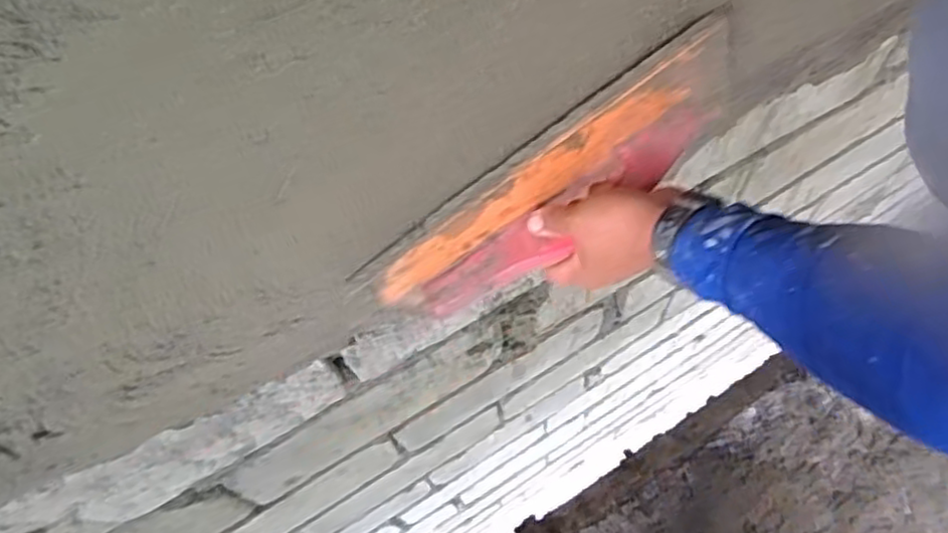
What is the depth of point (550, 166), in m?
0.531
